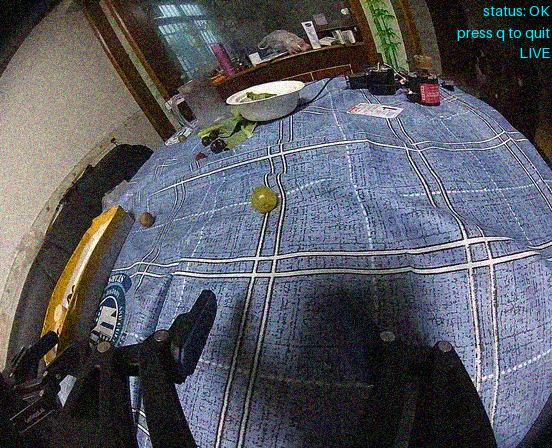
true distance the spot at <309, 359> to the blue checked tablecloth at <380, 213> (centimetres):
10.8
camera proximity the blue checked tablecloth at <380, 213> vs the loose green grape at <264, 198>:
blue checked tablecloth
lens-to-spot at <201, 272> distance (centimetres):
18.1
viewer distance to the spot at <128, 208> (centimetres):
35.2
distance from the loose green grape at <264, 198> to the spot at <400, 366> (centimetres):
16.6
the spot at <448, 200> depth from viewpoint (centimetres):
12.8
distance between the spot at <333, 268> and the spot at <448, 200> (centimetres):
11.7
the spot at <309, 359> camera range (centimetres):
10.6
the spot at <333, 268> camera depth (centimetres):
13.7
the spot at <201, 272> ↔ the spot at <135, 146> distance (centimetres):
143.4
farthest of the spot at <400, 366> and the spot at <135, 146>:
spot at <135, 146>
